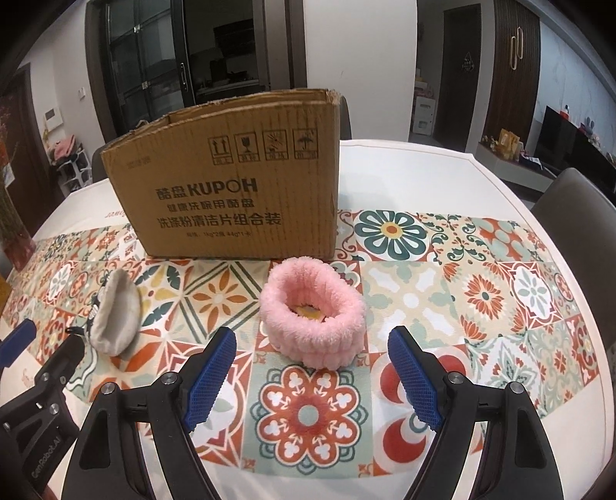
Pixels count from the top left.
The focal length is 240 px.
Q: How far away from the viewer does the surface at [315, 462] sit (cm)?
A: Approximately 11.9 cm
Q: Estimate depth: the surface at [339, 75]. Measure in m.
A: Approximately 0.946 m
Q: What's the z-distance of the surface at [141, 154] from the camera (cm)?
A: Approximately 14.9 cm
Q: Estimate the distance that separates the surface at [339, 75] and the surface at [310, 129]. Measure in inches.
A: Approximately 48.0 in
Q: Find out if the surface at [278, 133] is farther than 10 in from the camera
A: No
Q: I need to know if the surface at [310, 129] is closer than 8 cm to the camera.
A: No
